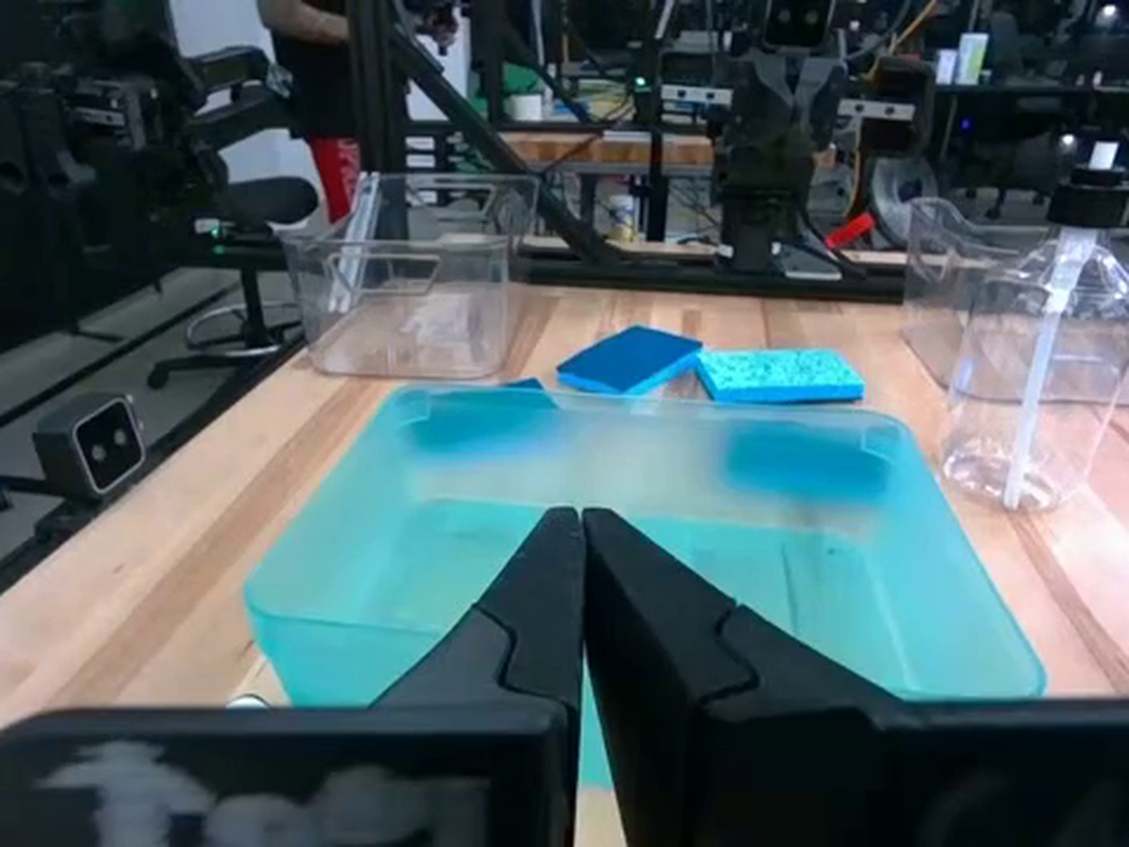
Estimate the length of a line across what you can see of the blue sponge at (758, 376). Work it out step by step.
True size ≈ 10.9 cm
Edges: (702, 376), (859, 376)
Size in pixels = 859 − 702 = 157 px
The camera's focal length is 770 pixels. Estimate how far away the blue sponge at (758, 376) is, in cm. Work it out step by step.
Depth = focal length × true size ÷ size in pixels = 770 × 10.9 ÷ 157 = 53.5 cm
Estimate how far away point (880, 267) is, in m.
0.738
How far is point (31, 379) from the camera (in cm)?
264.2
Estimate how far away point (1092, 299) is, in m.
0.359
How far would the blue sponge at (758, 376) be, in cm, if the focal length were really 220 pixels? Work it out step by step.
Depth = focal length × true size ÷ size in pixels = 220 × 10.9 ÷ 157 = 15.3 cm
